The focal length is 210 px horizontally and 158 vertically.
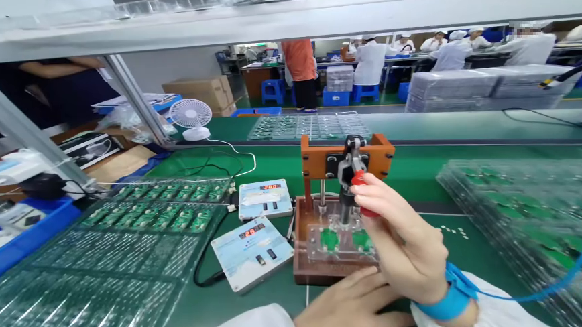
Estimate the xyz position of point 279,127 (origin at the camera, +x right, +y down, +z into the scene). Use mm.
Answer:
(-53, -216, 937)

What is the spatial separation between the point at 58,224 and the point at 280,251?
53.4 cm

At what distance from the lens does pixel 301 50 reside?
217.4cm

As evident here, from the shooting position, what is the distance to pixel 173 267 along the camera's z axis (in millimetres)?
419

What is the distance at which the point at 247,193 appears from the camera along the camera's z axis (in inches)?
20.79

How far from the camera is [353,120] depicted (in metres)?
0.97

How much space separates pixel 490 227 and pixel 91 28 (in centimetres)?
81.4

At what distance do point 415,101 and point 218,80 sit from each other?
6.876 ft

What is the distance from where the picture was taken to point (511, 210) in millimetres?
425

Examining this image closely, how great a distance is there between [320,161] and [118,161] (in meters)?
0.87

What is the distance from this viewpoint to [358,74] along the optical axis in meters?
3.12

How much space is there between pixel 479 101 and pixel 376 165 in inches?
98.64

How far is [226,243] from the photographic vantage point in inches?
16.76

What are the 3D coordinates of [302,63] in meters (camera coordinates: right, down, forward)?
(0.142, -1.620, 2.340)

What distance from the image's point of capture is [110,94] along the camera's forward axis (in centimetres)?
135.1

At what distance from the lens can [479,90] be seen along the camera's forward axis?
1.87 meters

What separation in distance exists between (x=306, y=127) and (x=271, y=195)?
1.708 ft

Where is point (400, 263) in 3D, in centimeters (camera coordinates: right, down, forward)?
(9.1, 11.0, 20.1)
